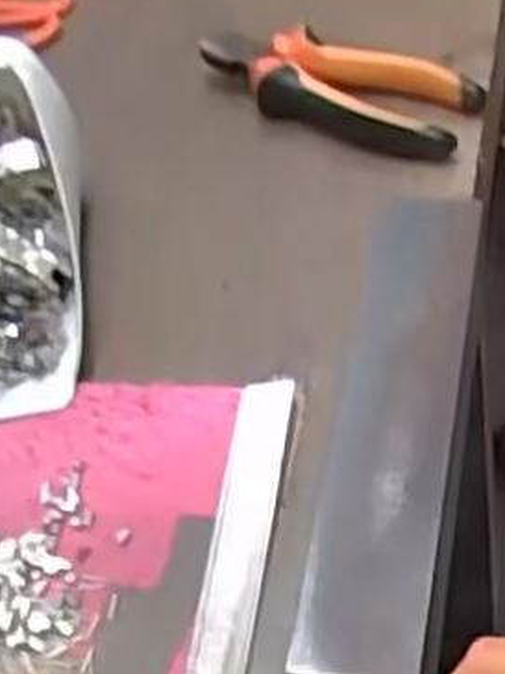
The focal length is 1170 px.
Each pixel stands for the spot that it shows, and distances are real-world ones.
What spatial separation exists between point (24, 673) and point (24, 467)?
9.8 cm

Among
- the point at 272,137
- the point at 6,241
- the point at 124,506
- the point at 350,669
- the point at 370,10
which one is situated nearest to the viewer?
the point at 350,669

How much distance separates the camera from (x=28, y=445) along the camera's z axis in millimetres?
506

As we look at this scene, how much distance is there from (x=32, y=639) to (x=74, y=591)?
0.080 ft

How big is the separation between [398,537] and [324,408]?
0.083 m

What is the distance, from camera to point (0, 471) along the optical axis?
0.501m

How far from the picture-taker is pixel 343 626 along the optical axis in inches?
16.56

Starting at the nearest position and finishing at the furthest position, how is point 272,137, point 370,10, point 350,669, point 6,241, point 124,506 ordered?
point 350,669
point 124,506
point 6,241
point 272,137
point 370,10

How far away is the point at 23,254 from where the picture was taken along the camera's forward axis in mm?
539

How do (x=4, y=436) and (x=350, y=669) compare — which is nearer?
(x=350, y=669)

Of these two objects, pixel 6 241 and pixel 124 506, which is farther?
pixel 6 241

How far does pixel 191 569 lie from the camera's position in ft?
1.467

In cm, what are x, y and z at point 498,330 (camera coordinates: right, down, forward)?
(32.2, -0.9, 152.6)

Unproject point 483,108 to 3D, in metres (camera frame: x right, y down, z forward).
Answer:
(0.117, -0.114, 0.604)

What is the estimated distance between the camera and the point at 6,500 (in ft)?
1.612

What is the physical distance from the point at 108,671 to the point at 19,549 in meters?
0.066

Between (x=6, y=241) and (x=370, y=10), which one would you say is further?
(x=370, y=10)

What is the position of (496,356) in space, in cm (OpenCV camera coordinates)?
(32.2, 2.5, 153.5)

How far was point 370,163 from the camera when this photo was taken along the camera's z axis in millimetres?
597

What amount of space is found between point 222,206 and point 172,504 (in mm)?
193

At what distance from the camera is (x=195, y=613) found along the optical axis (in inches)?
17.00

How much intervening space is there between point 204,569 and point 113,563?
36mm

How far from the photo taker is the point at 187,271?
22.66 inches
